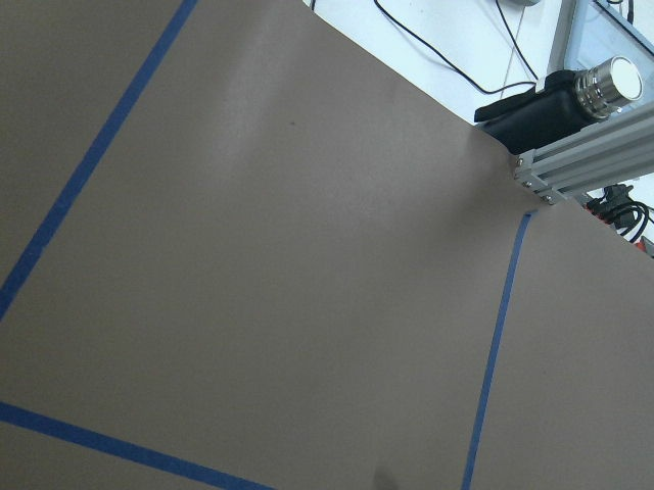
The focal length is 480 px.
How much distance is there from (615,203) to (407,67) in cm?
37.4

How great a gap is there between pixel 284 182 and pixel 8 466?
0.272 metres

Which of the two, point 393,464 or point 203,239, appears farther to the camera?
point 393,464

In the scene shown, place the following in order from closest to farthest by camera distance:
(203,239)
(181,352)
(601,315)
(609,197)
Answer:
(181,352)
(203,239)
(601,315)
(609,197)

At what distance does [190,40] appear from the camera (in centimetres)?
38.9

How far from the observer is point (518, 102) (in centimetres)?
52.2

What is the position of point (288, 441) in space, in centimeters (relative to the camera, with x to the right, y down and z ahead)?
(-2.9, 14.6, 35.8)

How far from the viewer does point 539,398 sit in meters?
0.485

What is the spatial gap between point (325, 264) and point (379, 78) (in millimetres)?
202

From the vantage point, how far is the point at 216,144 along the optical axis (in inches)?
15.06

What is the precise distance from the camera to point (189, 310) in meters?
0.349

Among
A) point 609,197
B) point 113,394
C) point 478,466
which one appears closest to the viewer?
point 113,394

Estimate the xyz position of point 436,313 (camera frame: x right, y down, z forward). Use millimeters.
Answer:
(103, 63, 449)

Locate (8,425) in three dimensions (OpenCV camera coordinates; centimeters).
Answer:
(-19.5, 10.9, 28.9)

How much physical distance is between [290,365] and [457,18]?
0.583m

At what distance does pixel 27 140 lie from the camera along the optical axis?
1.055 ft

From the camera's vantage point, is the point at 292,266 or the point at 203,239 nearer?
the point at 203,239

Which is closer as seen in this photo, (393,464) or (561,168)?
(393,464)

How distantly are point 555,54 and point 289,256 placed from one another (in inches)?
26.10

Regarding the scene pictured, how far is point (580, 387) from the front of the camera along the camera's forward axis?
0.516m

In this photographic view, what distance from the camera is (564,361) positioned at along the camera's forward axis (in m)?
0.513

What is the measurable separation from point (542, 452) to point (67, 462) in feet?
1.382

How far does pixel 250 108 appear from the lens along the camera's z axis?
0.402 metres
